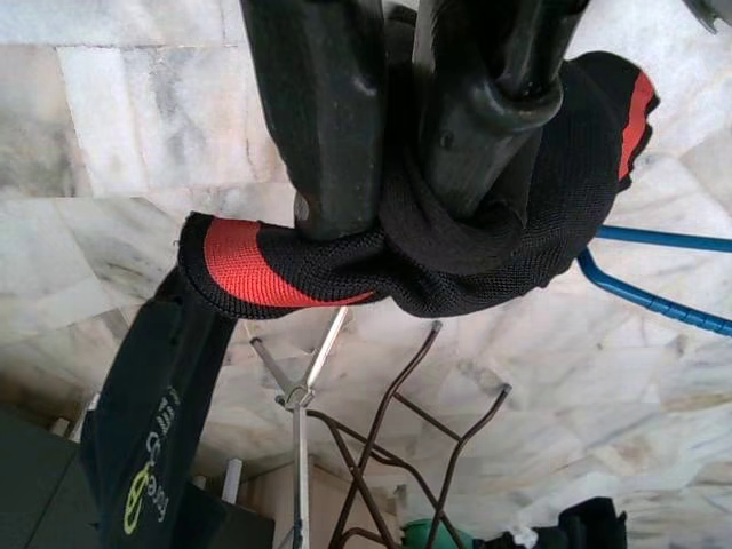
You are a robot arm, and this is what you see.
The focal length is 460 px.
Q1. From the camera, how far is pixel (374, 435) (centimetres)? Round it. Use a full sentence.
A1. Pixel (374, 435) lies at roughly 120 centimetres from the camera.

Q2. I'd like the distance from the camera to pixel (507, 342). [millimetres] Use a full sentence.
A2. The estimated depth of pixel (507, 342) from the camera is 1318 millimetres.

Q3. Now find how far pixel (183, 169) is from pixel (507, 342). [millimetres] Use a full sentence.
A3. Pixel (183, 169) lies at a distance from pixel (507, 342) of about 963 millimetres.

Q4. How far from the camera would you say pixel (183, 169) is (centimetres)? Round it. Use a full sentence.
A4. The camera sees pixel (183, 169) at a depth of 94 centimetres.

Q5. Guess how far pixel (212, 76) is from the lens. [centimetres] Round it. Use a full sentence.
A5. Pixel (212, 76) lies at roughly 82 centimetres from the camera.

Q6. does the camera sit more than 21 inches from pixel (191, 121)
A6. yes

